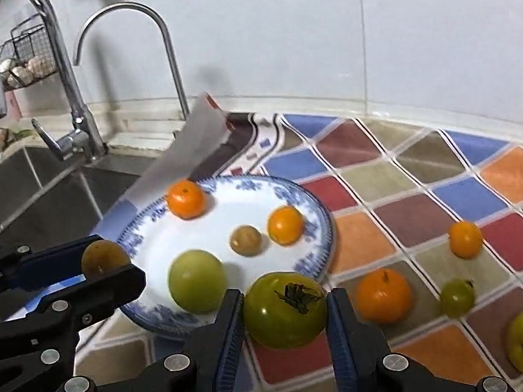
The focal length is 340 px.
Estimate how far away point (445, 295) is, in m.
0.228
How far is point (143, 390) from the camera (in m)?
0.065
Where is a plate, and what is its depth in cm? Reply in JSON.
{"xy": [225, 208], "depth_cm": 37.0}
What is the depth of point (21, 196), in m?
0.528
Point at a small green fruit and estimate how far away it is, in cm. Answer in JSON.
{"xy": [457, 297], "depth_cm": 22.2}
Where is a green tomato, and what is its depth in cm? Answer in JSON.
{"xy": [284, 310], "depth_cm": 10.8}
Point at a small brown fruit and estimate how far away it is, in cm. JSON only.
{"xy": [246, 239], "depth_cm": 29.7}
